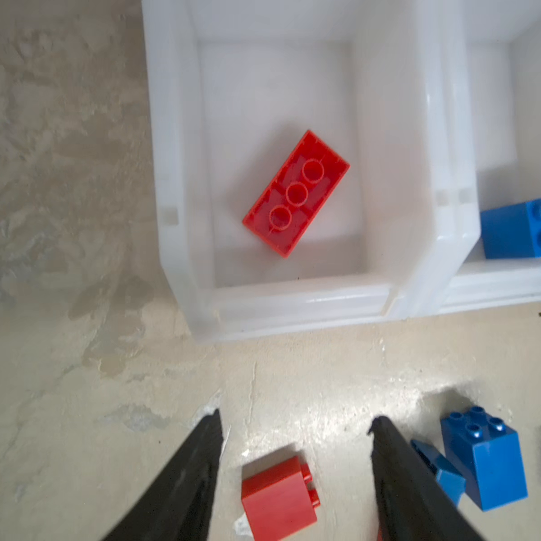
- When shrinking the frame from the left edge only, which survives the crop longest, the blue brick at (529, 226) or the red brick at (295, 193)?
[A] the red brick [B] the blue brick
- [B] the blue brick
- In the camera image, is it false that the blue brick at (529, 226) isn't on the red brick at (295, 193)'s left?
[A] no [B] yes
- [A] no
